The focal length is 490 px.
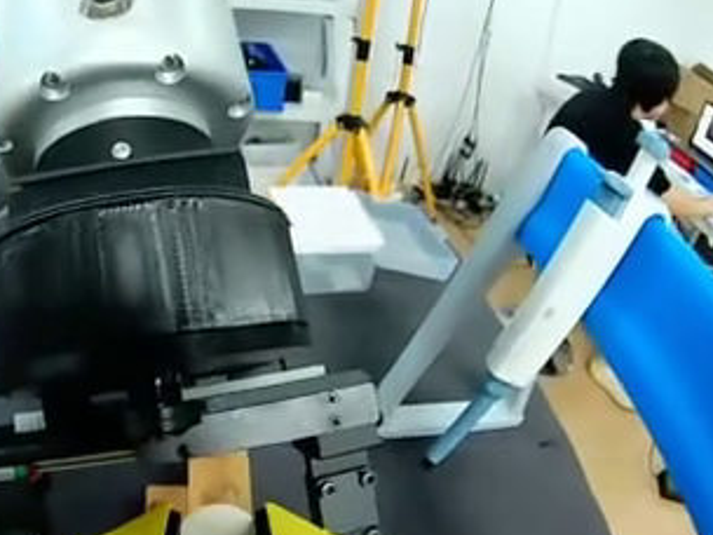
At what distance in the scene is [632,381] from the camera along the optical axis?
0.203 metres

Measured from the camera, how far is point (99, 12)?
0.121 meters

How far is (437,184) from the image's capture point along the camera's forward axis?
270.0cm

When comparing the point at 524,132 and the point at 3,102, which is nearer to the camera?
the point at 3,102

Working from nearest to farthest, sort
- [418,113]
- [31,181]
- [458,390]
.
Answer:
1. [31,181]
2. [458,390]
3. [418,113]

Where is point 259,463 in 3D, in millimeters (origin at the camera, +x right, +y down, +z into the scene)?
(-71, 151, 357)

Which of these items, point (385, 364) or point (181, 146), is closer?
point (181, 146)

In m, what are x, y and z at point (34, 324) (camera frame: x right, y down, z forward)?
(-0.051, 0.008, 0.066)

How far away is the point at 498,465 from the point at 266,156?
6.043ft

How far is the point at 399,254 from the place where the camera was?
578mm

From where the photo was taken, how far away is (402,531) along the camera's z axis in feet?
1.098

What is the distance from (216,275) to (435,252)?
0.541 metres

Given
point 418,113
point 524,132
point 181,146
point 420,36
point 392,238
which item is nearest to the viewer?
point 181,146

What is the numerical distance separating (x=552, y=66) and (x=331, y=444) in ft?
9.521

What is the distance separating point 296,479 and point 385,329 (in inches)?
8.01

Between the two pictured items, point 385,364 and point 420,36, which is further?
point 420,36

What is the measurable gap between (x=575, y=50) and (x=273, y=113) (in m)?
1.913

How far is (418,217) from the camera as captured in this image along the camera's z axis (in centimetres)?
66.8

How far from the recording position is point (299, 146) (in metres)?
2.167

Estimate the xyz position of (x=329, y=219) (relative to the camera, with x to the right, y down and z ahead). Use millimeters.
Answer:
(-29, -53, 550)

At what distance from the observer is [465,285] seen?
0.325 meters

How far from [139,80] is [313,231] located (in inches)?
15.61

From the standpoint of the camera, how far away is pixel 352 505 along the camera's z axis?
0.480ft
